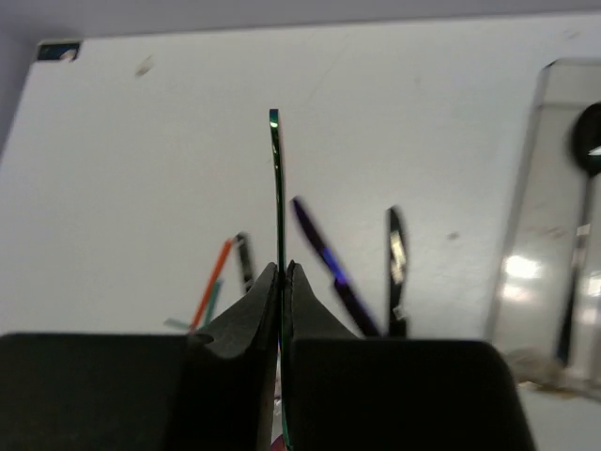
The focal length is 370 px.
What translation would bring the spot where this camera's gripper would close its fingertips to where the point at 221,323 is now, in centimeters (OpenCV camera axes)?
(-1.2, 0.5, -6.4)

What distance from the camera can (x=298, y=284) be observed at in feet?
0.38

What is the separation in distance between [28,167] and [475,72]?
64.0cm

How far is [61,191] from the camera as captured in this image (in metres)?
0.53

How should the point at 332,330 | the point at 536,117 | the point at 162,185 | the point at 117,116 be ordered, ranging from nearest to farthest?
the point at 332,330
the point at 536,117
the point at 162,185
the point at 117,116

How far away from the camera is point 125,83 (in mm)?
526

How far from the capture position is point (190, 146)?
1.504 ft

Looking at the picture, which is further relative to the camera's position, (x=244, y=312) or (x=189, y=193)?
(x=189, y=193)

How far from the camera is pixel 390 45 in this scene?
384mm

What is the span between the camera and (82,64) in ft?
1.88

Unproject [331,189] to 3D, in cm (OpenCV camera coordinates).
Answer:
(3.2, -4.3, 37.8)

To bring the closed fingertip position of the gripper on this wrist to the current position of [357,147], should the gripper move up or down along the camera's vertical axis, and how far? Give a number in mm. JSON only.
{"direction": "up", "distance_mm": 103}

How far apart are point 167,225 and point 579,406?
1.420ft

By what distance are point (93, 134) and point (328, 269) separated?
409 millimetres

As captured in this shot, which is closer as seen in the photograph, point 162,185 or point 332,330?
point 332,330

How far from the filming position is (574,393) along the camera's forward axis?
25.1 centimetres

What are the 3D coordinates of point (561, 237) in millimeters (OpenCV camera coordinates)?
(212, 5, 296)

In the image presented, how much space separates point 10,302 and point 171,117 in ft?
1.19

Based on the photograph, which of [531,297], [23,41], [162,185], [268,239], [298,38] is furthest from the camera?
[23,41]

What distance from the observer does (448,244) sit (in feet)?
1.07

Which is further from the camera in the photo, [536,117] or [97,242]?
[97,242]

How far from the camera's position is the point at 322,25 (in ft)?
1.38

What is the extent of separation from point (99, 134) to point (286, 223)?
0.34 meters

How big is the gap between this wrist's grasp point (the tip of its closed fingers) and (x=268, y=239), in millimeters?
247

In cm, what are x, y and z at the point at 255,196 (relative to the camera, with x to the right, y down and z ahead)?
(-5.0, -3.8, 41.0)

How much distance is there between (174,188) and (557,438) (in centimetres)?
44.6

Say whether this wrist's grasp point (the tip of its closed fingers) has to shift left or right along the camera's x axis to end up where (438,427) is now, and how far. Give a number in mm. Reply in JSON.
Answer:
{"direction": "right", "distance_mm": 17}
